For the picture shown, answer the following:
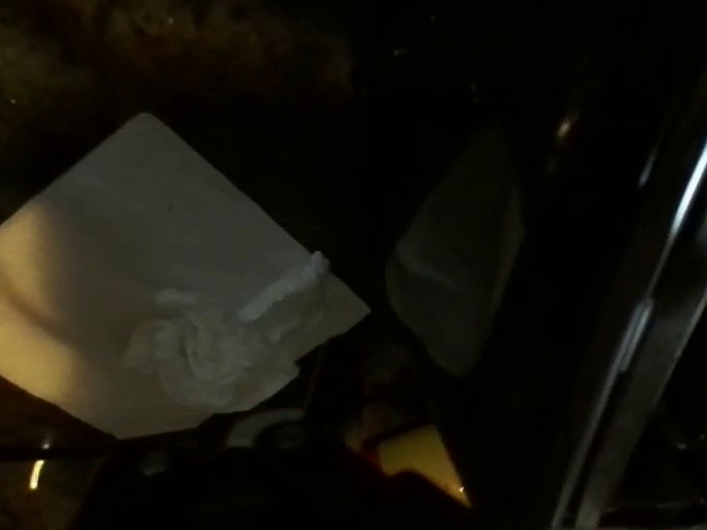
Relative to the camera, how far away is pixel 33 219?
327 millimetres

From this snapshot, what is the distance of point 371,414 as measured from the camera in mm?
430

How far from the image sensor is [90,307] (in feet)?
1.173

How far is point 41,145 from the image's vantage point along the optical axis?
0.309 meters

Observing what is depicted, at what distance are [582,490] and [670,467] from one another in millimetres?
33

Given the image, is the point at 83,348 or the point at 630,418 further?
the point at 83,348

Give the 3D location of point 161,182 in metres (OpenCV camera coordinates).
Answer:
(-0.079, -0.034, 0.323)

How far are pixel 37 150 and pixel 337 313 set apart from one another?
150 mm

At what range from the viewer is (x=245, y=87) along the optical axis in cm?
30.1

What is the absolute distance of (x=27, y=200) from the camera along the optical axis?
324 millimetres

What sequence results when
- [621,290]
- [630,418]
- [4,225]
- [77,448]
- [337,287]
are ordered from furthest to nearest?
1. [77,448]
2. [337,287]
3. [4,225]
4. [630,418]
5. [621,290]

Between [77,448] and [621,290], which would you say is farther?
[77,448]

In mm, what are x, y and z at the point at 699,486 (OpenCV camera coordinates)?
(99, 64, 207)

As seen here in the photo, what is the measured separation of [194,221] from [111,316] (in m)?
0.066

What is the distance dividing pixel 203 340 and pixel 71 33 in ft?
0.484

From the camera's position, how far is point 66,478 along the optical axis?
17.14 inches

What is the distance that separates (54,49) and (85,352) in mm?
151

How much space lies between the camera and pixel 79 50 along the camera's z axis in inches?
11.30

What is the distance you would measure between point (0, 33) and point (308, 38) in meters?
0.108

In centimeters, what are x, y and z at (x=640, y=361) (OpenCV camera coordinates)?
(6.3, 2.1, 15.9)

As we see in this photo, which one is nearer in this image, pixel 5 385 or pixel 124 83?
pixel 124 83

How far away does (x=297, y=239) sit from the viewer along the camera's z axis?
1.147 ft

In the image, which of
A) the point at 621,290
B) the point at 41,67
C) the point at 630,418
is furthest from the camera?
the point at 41,67
